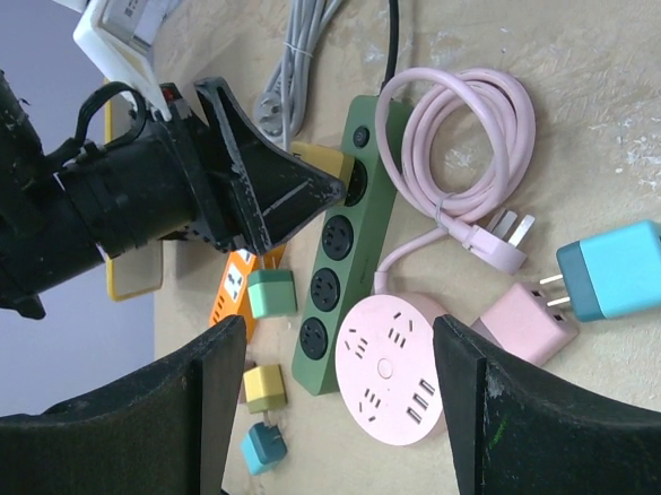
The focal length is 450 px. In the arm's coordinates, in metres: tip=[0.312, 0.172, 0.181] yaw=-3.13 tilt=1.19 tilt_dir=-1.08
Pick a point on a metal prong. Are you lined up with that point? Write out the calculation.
Metal prong: pixel (528, 223)
Going straight down, the gripper lands at: (538, 317)
Offset right in the image ≈ -0.008 m
Offset up in the image ≈ 0.054 m
Image right, in the arm's axes = (cos(yaw), sin(yaw)) = (cos(-3.13), sin(-3.13)) = (-1.000, -0.012)
Image up, in the arm's axes = (-sin(yaw), cos(yaw)) = (0.012, -1.000)
Move = offset right × image right + offset up × image up = -0.008 × (-1.000, -0.012) + 0.054 × (0.012, -1.000) = (0.009, -0.054) m
New position = tip + move = (0.312, 0.172) + (0.009, -0.054) = (0.321, 0.118) m
Distance to move = √(0.009² + (-0.054)²) = 0.055 m
Lined up (within 0.02 m)? 0.055 ≥ 0.02, so no
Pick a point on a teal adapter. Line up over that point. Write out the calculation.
Teal adapter: pixel (620, 271)
Going straight down, the gripper lands at: (538, 317)
Offset right in the image ≈ 0.042 m
Offset up in the image ≈ 0.022 m
Image right, in the arm's axes = (cos(yaw), sin(yaw)) = (cos(-3.13), sin(-3.13)) = (-1.000, -0.012)
Image up, in the arm's axes = (-sin(yaw), cos(yaw)) = (0.012, -1.000)
Move = offset right × image right + offset up × image up = 0.042 × (-1.000, -0.012) + 0.022 × (0.012, -1.000) = (-0.042, -0.023) m
New position = tip + move = (0.312, 0.172) + (-0.042, -0.023) = (0.270, 0.149) m
Distance to move = √((-0.042)² + (-0.023)²) = 0.048 m
Already lined up (within 0.02 m)? 0.048 ≥ 0.02, so no
